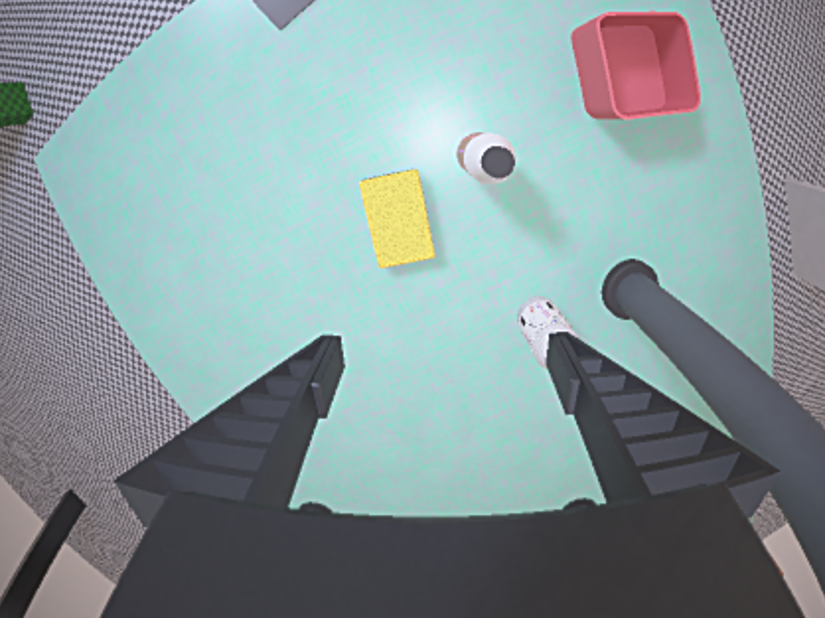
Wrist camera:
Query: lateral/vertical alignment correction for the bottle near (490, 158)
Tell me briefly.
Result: Shift it 4.3 centimetres right and 3.2 centimetres up.
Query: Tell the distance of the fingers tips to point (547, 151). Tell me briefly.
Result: 44.4 centimetres from the fingertips.
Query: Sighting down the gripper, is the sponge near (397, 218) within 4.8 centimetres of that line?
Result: no
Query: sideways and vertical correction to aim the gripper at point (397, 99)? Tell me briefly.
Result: The offset is 5.4 centimetres left and 9.6 centimetres up.
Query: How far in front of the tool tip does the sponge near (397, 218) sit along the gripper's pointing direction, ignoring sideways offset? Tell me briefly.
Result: Estimated 38.3 centimetres.
